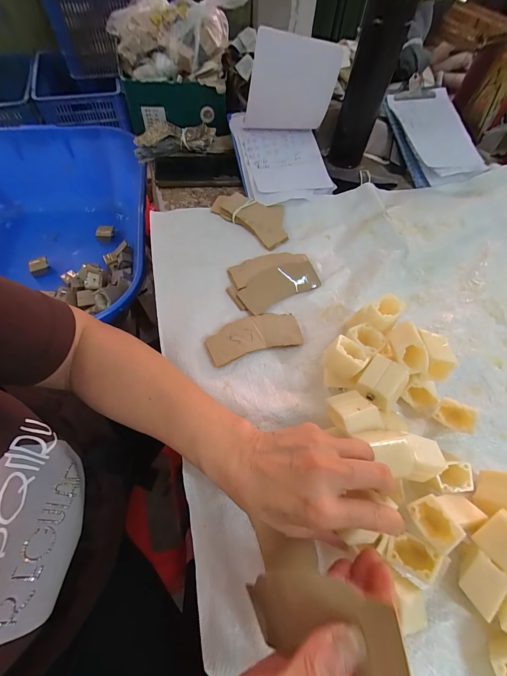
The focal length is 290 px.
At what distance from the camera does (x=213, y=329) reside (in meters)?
0.353

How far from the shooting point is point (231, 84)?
0.521 metres

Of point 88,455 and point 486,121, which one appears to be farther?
point 486,121

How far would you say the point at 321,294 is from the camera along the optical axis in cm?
39.2

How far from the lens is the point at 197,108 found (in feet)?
1.713

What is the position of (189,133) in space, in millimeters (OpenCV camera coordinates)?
(-114, -361, 513)

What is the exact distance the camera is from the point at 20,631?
0.209 meters

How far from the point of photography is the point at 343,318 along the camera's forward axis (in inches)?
14.46

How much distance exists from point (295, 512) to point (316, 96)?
608 millimetres

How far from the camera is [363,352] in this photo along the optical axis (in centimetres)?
28.0

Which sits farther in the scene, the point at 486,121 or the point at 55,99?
the point at 55,99

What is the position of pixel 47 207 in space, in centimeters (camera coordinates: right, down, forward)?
(-56.3, -35.5, 79.4)

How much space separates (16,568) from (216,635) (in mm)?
161

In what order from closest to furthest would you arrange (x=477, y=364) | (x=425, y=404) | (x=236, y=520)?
(x=236, y=520), (x=425, y=404), (x=477, y=364)

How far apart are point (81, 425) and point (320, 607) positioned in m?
0.290

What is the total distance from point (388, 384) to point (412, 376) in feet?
0.173

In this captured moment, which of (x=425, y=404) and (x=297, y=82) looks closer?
(x=425, y=404)

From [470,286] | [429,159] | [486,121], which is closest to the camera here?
[470,286]

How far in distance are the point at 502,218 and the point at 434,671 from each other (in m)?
0.601

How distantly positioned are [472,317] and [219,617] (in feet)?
1.427

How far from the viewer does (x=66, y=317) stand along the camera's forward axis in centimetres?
24.7

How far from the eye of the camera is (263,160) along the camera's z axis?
1.625ft

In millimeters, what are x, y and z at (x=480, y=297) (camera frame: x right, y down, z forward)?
(316, -57, 406)
